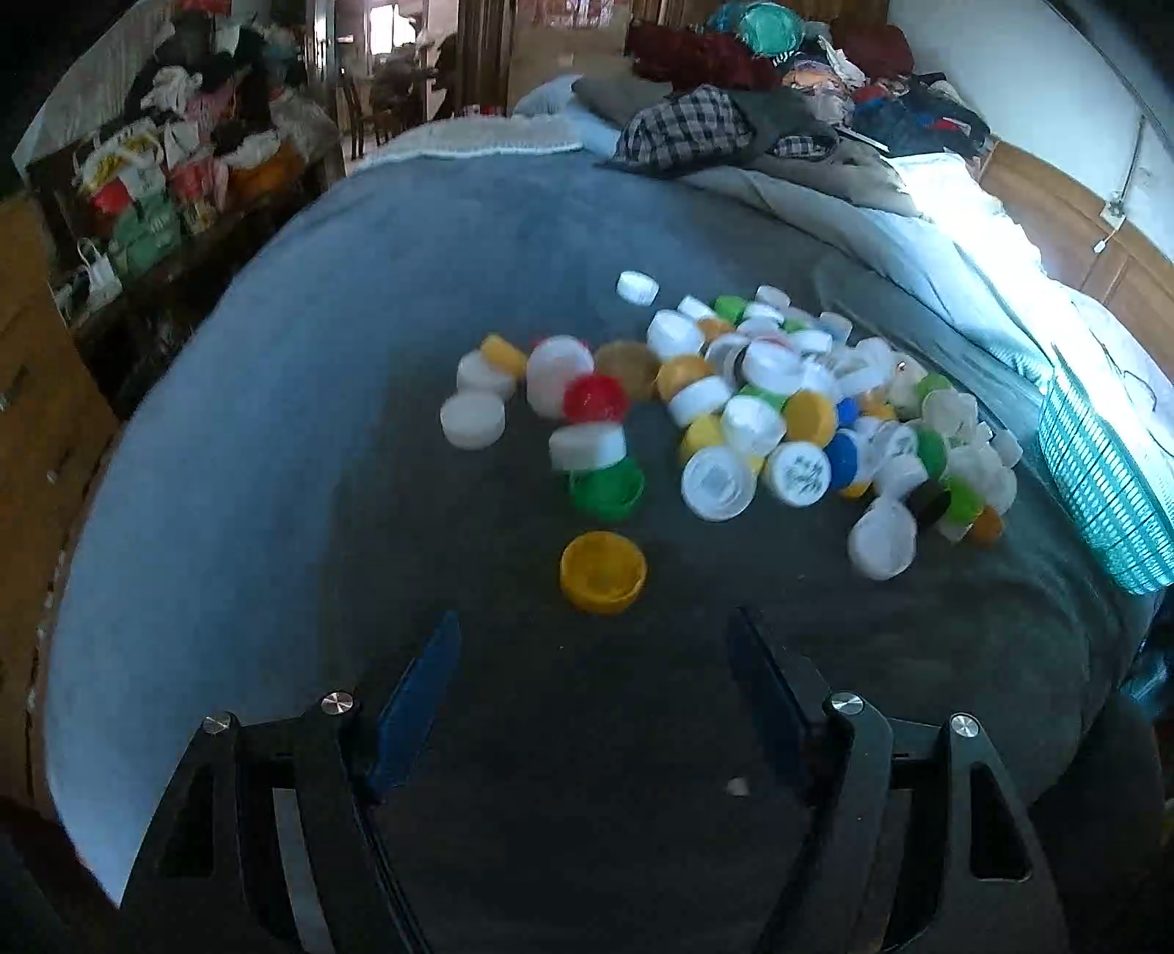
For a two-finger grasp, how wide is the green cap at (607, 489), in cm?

3.0

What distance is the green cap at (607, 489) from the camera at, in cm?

17.9

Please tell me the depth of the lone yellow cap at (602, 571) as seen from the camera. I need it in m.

0.159

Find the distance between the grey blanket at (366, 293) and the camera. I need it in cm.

27.7

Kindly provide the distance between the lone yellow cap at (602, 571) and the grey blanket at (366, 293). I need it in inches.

10.6

